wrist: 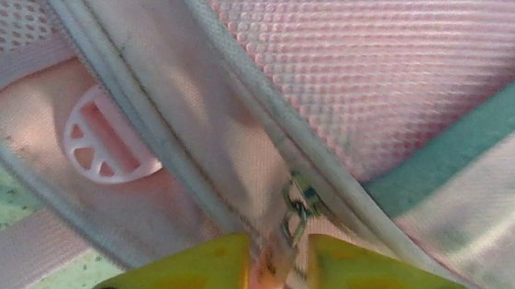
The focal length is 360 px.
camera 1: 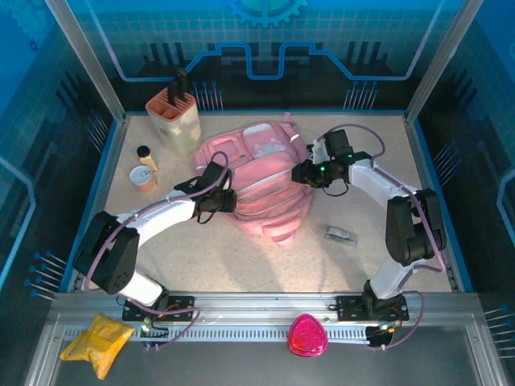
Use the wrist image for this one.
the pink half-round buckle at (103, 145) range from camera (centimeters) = 10.2
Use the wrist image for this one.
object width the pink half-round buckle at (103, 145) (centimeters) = 2.6
